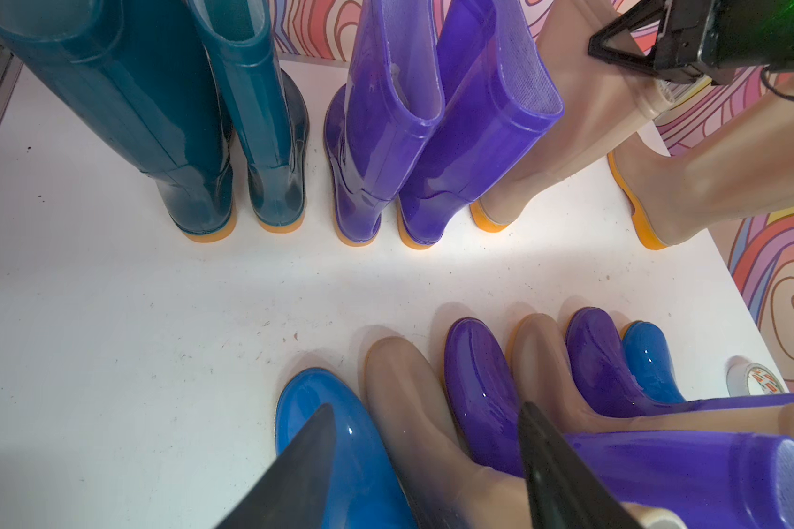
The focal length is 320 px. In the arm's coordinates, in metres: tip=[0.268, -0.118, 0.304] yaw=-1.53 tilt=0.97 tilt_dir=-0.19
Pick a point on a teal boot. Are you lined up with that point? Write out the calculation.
Teal boot: at (97, 27)
Spot straight below the gripper: (342, 414)
Gap right in the image ≈ -0.145 m
Gap up in the image ≈ 0.146 m
Image right, in the arm's axes = (cos(yaw), sin(yaw)) = (cos(-1.53), sin(-1.53)) = (0.041, -0.999)
Image up, in the arm's axes = (-sin(yaw), cos(yaw)) = (0.999, 0.041)
Move = gap right · image right + gap up · image up = -0.145 · (0.041, -0.999) + 0.146 · (0.999, 0.041) = (0.140, 0.151) m
New position = tip + move = (0.268, -0.118) + (0.140, 0.151) = (0.408, 0.033) m
Distance to move = √(0.140² + 0.151²) = 0.206 m
Lined up (within 0.02 m)? 0.206 ≥ 0.02, so no
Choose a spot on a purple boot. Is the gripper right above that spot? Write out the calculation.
Purple boot: at (385, 111)
Spot straight below the gripper: (342, 414)
Gap right in the image ≈ -0.014 m, ignoring height (the point only appears right of the landing spot because of the viewpoint)
Gap up in the image ≈ 0.156 m
Image right, in the arm's axes = (cos(yaw), sin(yaw)) = (cos(-1.53), sin(-1.53)) = (0.041, -0.999)
Image up, in the arm's axes = (-sin(yaw), cos(yaw)) = (0.999, 0.041)
Move = gap right · image right + gap up · image up = -0.014 · (0.041, -0.999) + 0.156 · (0.999, 0.041) = (0.155, 0.020) m
New position = tip + move = (0.268, -0.118) + (0.155, 0.020) = (0.423, -0.098) m
Distance to move = √(0.155² + 0.020²) = 0.156 m
Lined up (within 0.02 m)? 0.156 ≥ 0.02, so no
